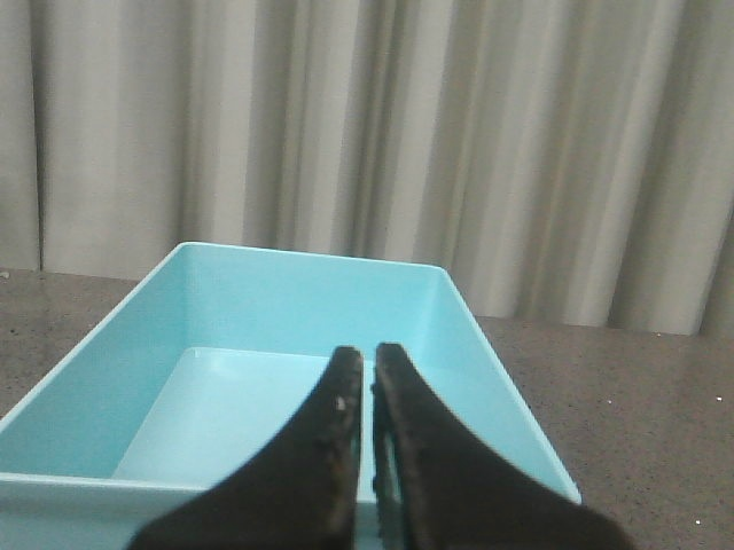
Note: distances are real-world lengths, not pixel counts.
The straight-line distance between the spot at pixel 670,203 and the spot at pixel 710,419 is 10.9 in.
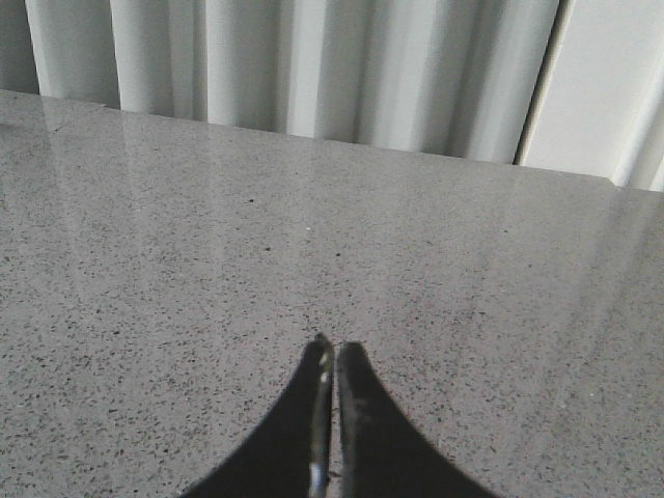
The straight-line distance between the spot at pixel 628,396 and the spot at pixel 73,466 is 12.4 in.
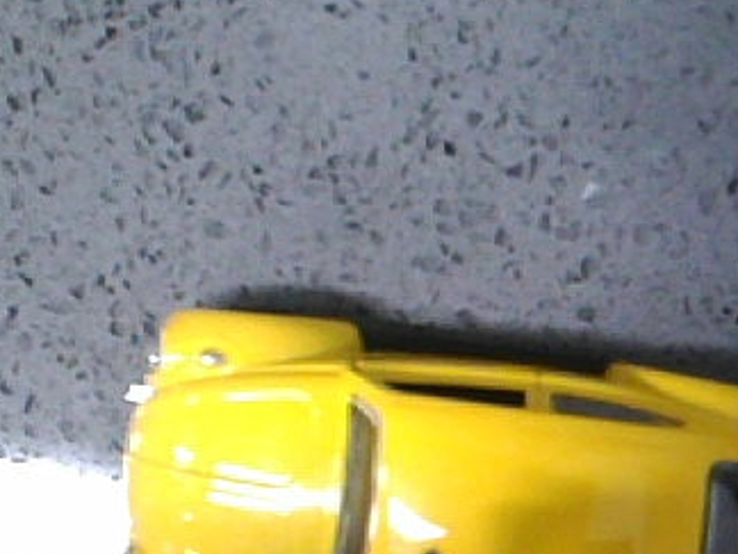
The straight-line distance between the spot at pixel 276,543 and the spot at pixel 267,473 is 0.4 in.
